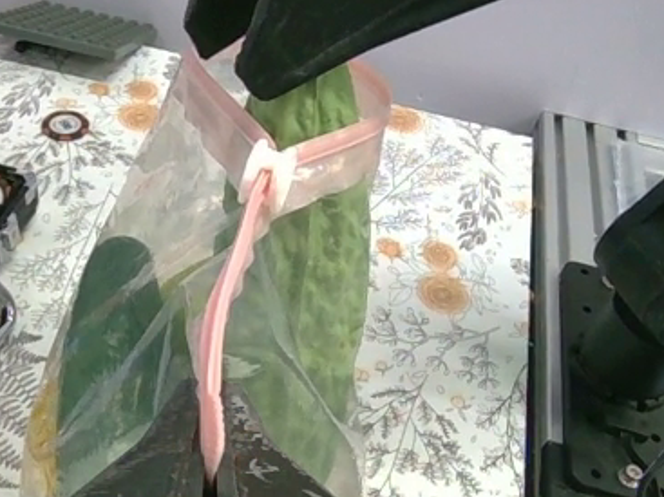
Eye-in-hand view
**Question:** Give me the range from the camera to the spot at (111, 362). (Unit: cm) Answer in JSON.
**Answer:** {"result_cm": 19.1}

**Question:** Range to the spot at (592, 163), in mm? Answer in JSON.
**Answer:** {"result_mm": 745}

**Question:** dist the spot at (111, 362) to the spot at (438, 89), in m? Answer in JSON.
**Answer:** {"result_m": 0.653}

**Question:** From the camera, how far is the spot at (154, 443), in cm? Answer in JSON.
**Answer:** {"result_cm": 10.3}

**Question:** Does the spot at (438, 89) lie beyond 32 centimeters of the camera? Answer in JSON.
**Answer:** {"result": true}

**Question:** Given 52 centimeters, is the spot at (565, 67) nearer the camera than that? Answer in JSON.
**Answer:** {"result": false}

